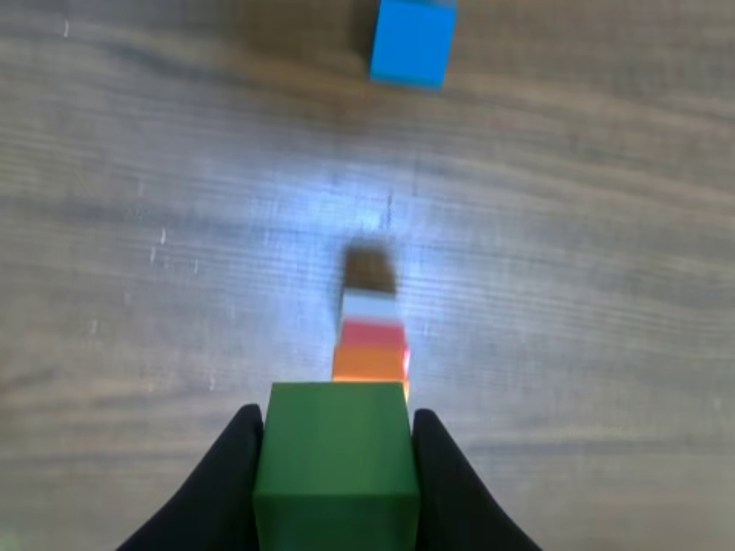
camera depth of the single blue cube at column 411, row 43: 17.5 centimeters.
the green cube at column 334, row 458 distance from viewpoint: 7.8 centimeters.
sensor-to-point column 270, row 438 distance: 8.0 centimeters.
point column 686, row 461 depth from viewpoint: 27.9 centimeters.
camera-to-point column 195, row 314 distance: 23.6 centimeters.
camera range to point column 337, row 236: 22.5 centimeters.
